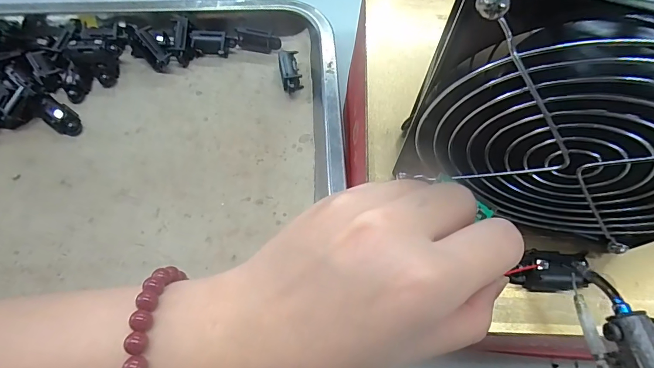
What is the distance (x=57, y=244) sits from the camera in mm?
242

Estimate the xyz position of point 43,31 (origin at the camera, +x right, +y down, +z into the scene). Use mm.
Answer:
(-227, -121, 304)

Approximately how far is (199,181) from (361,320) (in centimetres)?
17.8

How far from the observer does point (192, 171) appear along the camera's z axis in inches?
10.47

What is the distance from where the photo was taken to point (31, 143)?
0.272 meters

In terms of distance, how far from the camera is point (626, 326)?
135 mm

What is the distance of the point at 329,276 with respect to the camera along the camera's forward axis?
12.8 cm

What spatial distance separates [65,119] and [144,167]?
0.219 feet

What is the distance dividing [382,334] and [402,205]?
0.141ft

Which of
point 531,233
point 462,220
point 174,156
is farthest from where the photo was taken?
point 174,156

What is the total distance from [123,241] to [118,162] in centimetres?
6.1

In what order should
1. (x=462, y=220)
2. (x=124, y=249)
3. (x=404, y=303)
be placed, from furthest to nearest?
(x=124, y=249) > (x=462, y=220) > (x=404, y=303)

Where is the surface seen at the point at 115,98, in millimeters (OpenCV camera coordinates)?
(-160, -65, 290)

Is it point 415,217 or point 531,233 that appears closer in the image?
point 415,217

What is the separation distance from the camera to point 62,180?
0.260 metres

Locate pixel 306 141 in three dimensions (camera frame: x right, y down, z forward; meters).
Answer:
(-0.015, -0.031, 0.280)

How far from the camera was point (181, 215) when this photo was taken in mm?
254

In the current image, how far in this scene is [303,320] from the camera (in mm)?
130

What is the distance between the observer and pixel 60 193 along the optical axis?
0.841 ft

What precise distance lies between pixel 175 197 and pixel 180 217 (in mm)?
15

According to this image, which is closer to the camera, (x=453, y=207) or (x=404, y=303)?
(x=404, y=303)

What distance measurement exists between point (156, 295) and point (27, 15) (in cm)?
29.3

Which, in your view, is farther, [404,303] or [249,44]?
[249,44]
